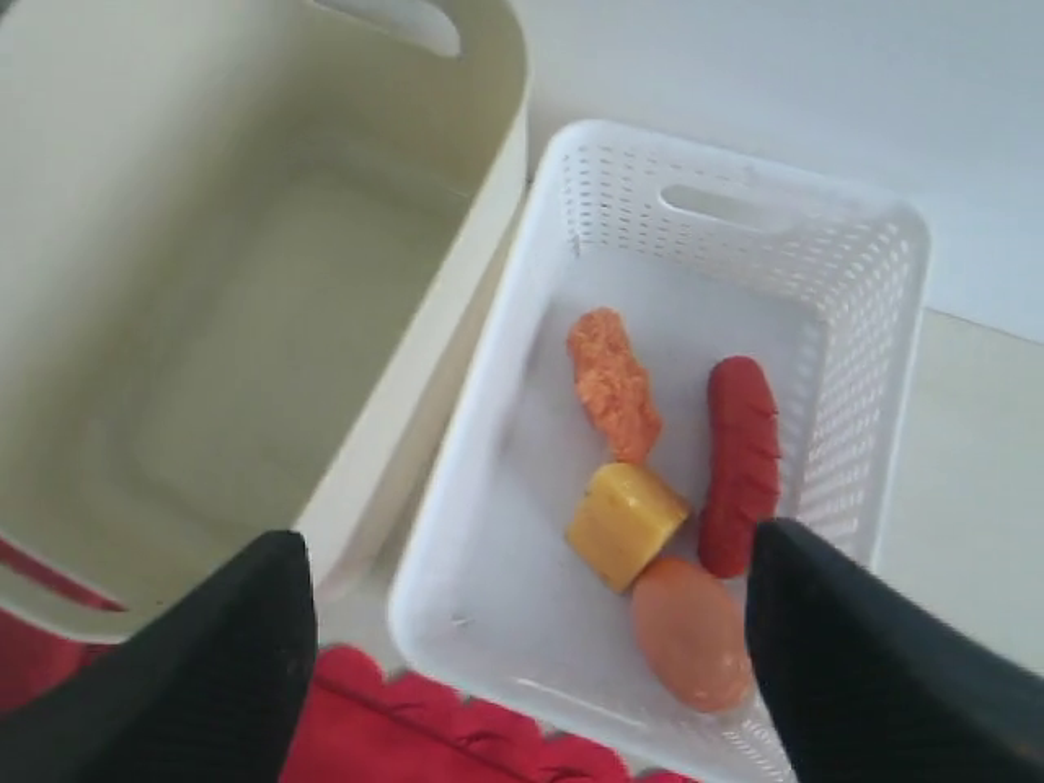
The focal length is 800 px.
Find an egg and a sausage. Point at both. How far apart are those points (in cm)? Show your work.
Egg: pixel (694, 633), depth ≈ 30.6 cm
Sausage: pixel (743, 459), depth ≈ 33.7 cm
Difference in the image plane ≈ 6.8 cm
Depth difference = 33.7 - 30.6 = 3.1 cm
Distance = √(difference in the image plane² + depth difference²) = √(6.8² + 3.1²) = 7.5 cm
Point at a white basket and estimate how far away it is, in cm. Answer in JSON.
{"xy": [526, 547], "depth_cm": 34.8}
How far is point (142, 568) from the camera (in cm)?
35.2
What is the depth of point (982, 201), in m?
0.284
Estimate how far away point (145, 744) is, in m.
0.071
